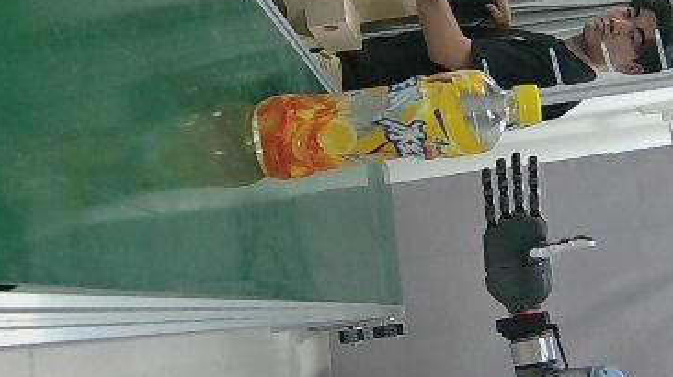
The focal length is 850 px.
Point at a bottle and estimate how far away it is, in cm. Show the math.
Position in the image: (442, 114)
Edges: (391, 84), (401, 157)
Size in pixels = √((401 - 391)² + (157 - 84)²) = 74 px
Real size ≈ 5.7 cm
Distance = focal length · real size / size in pixels = 850 · 5.7 / 74 = 65.5 cm
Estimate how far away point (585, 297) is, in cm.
172.5
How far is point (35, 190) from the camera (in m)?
0.310
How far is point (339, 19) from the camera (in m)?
2.008
